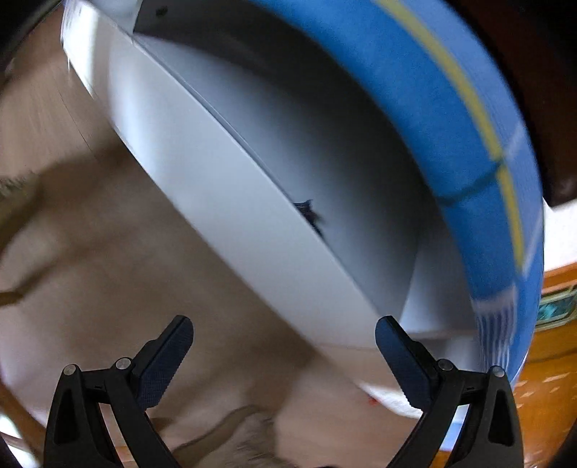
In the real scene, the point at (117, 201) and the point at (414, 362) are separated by 465 mm, point to point.
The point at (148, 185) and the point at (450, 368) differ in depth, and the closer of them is the point at (450, 368).
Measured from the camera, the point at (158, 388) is 66 mm away.
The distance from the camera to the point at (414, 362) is 69 mm.
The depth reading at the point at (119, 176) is 328 mm.
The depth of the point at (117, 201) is 323 mm.
